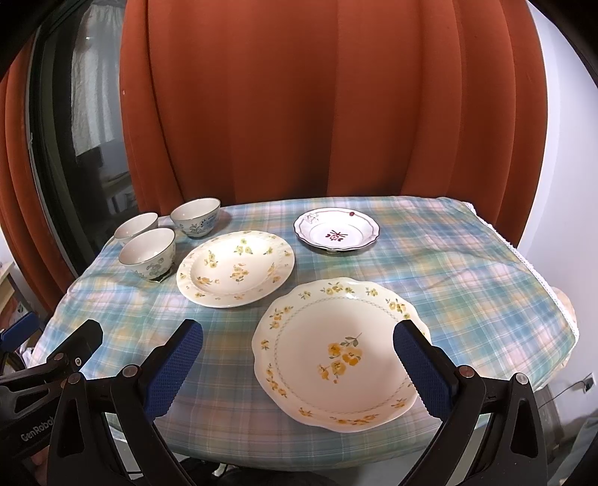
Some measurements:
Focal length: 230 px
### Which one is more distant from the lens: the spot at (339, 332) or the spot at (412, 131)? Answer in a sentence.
I think the spot at (412, 131).

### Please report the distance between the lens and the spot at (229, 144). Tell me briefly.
532 mm, roughly.

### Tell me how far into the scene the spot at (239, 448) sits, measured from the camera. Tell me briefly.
About 171 mm from the camera.

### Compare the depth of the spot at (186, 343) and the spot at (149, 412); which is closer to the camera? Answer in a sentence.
Pretty sure it's the spot at (149, 412).

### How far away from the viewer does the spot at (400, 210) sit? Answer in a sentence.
Its depth is about 580 mm.

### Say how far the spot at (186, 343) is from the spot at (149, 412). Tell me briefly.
Just about 38 mm.

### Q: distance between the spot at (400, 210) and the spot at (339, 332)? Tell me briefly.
Best guess: 433 mm.

